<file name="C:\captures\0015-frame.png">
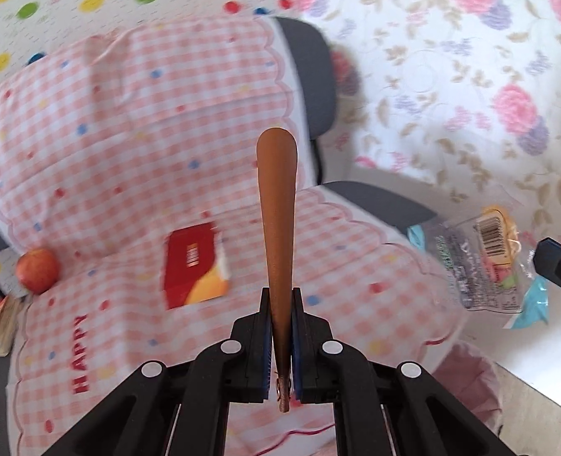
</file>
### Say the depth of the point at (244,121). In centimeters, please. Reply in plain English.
The estimated depth of the point at (244,121) from the camera is 39.9 cm.

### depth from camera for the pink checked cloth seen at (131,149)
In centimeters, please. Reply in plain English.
The camera depth at the pink checked cloth seen at (131,149) is 31.0 cm.

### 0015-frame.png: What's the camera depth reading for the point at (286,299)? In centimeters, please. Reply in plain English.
Looking through the camera, the point at (286,299) is about 9.4 cm away.

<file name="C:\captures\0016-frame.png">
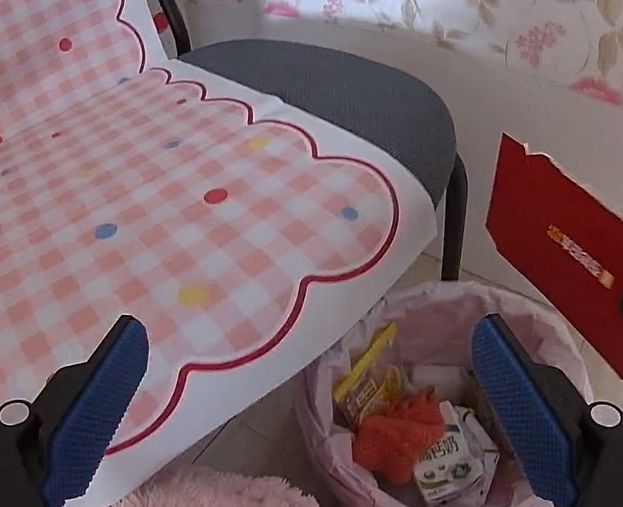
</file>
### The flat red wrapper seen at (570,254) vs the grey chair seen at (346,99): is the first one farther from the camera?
No.

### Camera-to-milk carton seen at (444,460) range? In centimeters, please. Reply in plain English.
From the lens, the milk carton seen at (444,460) is about 40.9 cm away.

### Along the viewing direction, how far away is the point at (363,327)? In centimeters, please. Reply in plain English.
In this image, the depth of the point at (363,327) is roughly 42.8 cm.

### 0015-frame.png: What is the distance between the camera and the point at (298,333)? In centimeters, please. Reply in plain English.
Along the camera's viewing axis, the point at (298,333) is 8.7 cm out.

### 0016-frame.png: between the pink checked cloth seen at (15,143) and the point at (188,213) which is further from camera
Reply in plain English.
Depth comparison of the pink checked cloth seen at (15,143) and the point at (188,213): the farther is the pink checked cloth seen at (15,143).

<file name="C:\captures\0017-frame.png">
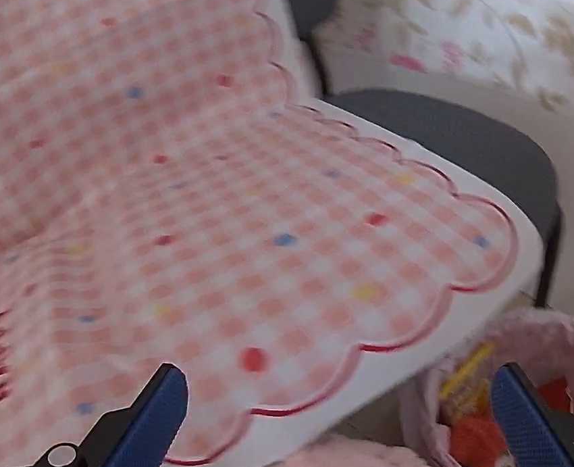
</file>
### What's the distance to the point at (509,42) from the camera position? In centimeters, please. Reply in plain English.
From where the picture was taken, the point at (509,42) is about 52.7 cm away.

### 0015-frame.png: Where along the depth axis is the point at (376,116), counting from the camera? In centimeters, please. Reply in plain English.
Looking through the camera, the point at (376,116) is about 60.1 cm away.

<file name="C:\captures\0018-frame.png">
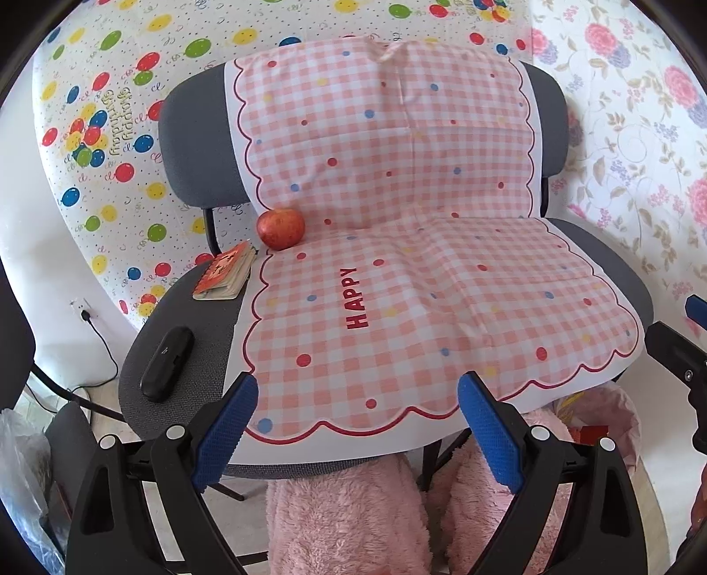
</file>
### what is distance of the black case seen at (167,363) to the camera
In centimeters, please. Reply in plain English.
The camera depth at the black case seen at (167,363) is 24.2 cm.

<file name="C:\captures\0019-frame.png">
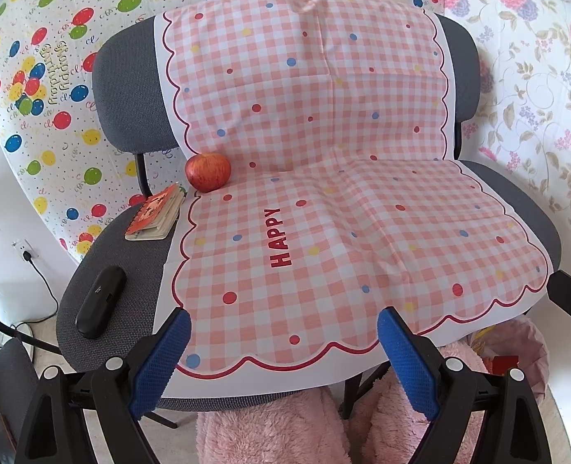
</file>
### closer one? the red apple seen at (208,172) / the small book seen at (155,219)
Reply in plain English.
Of the red apple seen at (208,172) and the small book seen at (155,219), nearest the camera position is the small book.

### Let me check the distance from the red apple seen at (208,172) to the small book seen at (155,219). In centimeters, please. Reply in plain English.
The straight-line distance between the red apple seen at (208,172) and the small book seen at (155,219) is 12.2 cm.

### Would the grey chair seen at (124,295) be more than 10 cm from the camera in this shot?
Yes.

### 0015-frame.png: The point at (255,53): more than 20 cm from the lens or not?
Yes.

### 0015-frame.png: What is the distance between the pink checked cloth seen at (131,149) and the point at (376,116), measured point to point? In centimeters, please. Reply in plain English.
In the real scene, the pink checked cloth seen at (131,149) and the point at (376,116) are separated by 57.9 cm, point to point.

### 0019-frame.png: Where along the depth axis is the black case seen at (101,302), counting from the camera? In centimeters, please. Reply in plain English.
Looking through the camera, the black case seen at (101,302) is about 22.7 cm away.

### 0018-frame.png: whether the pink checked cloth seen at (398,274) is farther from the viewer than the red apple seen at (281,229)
No.

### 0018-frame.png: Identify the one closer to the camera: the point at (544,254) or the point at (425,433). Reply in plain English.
Checking the point at (544,254) against the point at (425,433), the one with less depth is the point at (425,433).

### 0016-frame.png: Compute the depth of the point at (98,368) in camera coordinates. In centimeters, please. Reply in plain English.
The distance between the lens and the point at (98,368) is 8.7 cm.

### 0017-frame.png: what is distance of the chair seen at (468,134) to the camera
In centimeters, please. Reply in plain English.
The range from the camera to the chair seen at (468,134) is 38.7 cm.

